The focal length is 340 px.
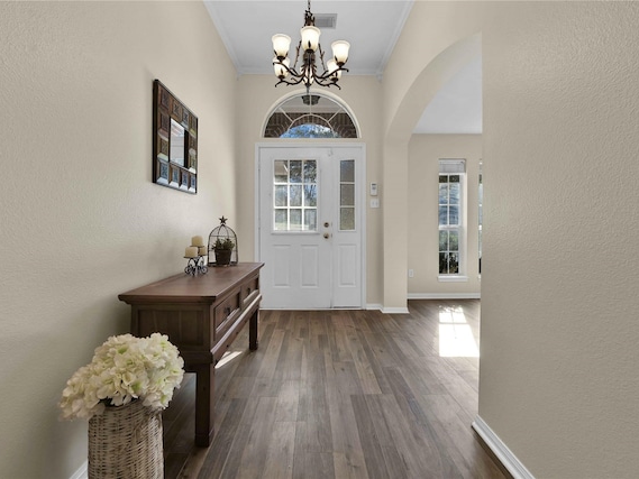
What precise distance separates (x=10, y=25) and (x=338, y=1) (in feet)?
9.09

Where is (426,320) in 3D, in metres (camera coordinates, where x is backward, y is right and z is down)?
(-4.12, 1.29, 0.98)

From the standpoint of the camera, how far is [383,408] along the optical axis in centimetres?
202

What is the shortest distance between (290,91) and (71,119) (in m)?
3.43

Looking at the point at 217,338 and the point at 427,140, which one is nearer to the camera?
the point at 217,338

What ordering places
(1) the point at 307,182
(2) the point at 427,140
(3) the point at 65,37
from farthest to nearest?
(2) the point at 427,140
(1) the point at 307,182
(3) the point at 65,37

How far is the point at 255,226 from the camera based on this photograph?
14.5ft

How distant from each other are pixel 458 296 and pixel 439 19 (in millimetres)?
4365

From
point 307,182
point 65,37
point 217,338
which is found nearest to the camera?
point 65,37

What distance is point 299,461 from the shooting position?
157 cm

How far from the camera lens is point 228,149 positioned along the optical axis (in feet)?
12.8

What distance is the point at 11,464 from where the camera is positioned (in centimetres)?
105

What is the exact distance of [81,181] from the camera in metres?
1.37

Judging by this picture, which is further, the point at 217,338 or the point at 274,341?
the point at 274,341

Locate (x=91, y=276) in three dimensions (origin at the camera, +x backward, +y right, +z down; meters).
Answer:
(-1.42, -0.98, 0.16)

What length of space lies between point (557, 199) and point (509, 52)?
2.58 feet

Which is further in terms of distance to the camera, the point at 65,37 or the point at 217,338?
the point at 217,338

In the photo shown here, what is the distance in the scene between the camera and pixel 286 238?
4.47 m

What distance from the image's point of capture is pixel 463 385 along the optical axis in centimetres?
235

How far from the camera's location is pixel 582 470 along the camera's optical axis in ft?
3.72

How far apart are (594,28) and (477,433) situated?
5.99 feet

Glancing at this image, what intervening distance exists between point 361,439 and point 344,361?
1.01 m

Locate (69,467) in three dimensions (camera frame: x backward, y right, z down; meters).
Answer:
(-1.30, -0.99, 0.90)
